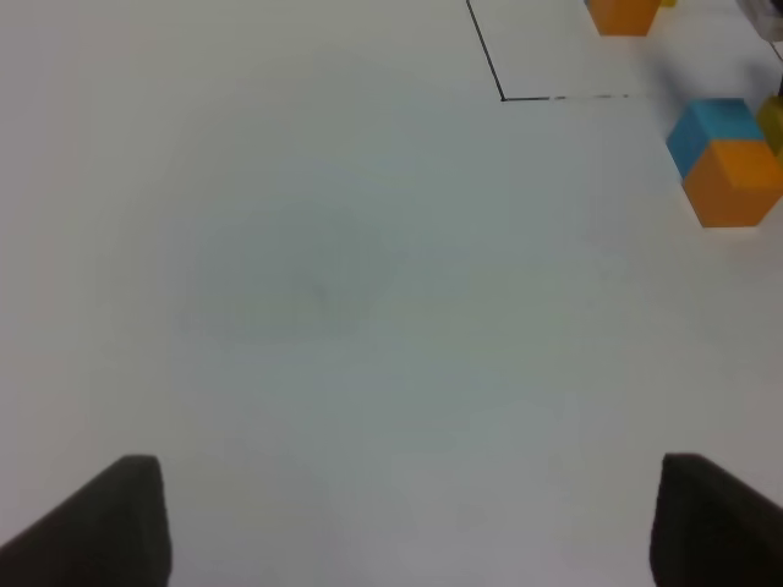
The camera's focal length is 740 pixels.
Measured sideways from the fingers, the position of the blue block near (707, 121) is 19.4 centimetres right.
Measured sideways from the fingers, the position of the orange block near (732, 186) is 19.8 centimetres right.
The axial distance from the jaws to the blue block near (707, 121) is 37.5 centimetres.
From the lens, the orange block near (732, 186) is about 44.7 centimetres away.
